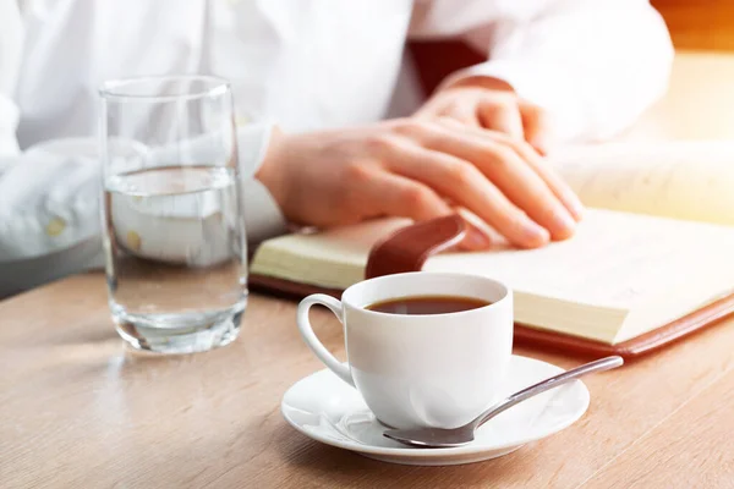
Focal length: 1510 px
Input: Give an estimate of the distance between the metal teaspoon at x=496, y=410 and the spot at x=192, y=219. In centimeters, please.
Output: Approximately 23cm
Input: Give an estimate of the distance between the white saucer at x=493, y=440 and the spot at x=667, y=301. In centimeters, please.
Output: Approximately 19cm
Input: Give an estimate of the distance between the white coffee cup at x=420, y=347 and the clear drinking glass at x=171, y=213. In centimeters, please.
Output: Approximately 21cm
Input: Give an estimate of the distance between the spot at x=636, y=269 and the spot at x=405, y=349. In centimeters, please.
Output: Approximately 23cm
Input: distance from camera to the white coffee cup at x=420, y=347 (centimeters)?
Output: Approximately 67cm
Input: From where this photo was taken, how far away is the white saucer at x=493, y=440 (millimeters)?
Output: Approximately 675mm
